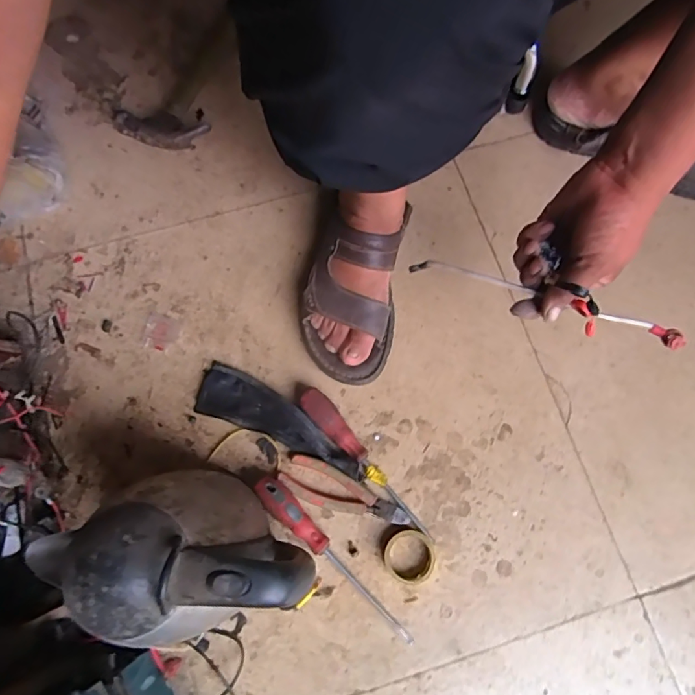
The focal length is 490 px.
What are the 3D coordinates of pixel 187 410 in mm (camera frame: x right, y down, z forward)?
(-195, 76, 598)

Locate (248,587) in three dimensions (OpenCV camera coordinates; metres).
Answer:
(-0.072, 0.175, 0.358)

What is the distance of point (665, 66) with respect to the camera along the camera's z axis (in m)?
0.374

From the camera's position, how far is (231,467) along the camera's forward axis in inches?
22.80

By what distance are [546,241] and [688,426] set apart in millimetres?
322

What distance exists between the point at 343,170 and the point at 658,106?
0.267m

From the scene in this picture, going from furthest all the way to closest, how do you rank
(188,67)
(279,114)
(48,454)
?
1. (188,67)
2. (48,454)
3. (279,114)

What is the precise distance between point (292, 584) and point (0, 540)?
39.1 centimetres

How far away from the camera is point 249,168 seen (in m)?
0.693

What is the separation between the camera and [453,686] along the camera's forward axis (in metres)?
0.523

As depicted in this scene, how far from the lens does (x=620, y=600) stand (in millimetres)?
543

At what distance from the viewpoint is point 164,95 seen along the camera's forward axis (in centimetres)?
73.1

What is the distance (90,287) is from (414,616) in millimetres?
566

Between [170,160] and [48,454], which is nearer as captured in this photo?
[48,454]

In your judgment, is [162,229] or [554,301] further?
[162,229]

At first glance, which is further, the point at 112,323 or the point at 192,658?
the point at 112,323

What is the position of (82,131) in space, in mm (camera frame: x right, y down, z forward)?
(-383, -311, 708)

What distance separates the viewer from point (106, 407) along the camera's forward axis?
0.599m

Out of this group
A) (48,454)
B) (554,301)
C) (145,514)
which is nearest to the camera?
(145,514)

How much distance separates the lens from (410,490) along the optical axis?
0.570 m

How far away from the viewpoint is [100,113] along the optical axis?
72.7cm

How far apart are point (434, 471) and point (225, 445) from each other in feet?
0.814

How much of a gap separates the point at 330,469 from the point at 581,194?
14.91 inches
